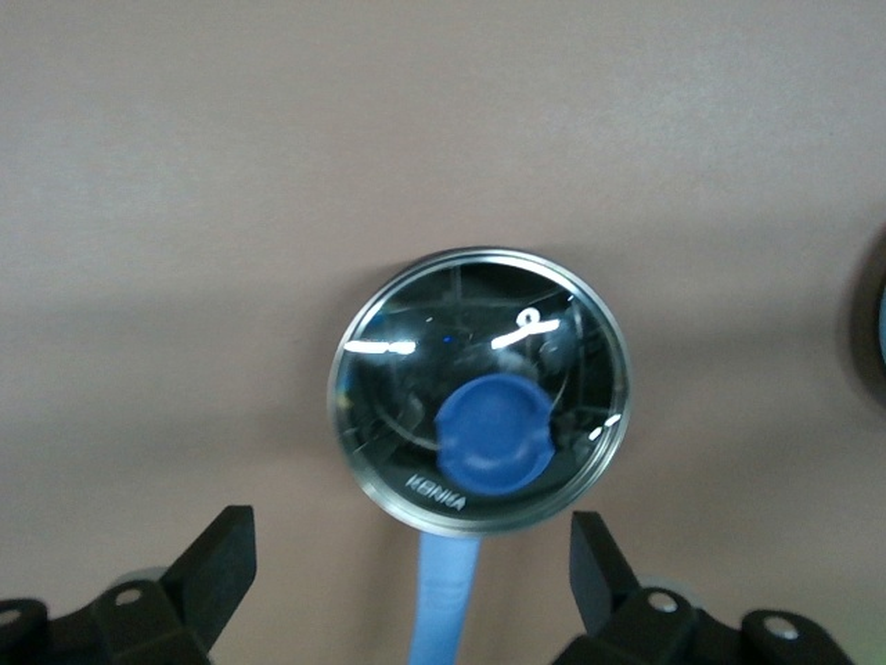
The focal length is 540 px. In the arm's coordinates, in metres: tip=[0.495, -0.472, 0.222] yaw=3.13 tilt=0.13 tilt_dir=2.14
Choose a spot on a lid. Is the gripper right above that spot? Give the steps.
Lid: pixel (416, 402)
Going straight down, the gripper lands at: (410, 396)
Error right in the picture: about 0.003 m
Error up in the picture: about -0.003 m
Picture right, in the arm's axes = (cos(yaw), sin(yaw)) = (cos(3.13), sin(3.13)) = (-1.000, 0.012)
Picture up, in the arm's axes = (-sin(yaw), cos(yaw)) = (-0.012, -1.000)
Move = error right * picture right + error up * picture up = 0.003 * (-1.000, 0.012) + (-0.003) * (-0.012, -1.000) = (-0.003, 0.003) m
Target = tip + move = (0.495, -0.472) + (-0.003, 0.003) = (0.492, -0.469) m
Distance to move = sqrt((-0.003)^2 + 0.003^2) = 0.004 m
Lined up (within 0.02 m)? 0.004 < 0.02, so yes
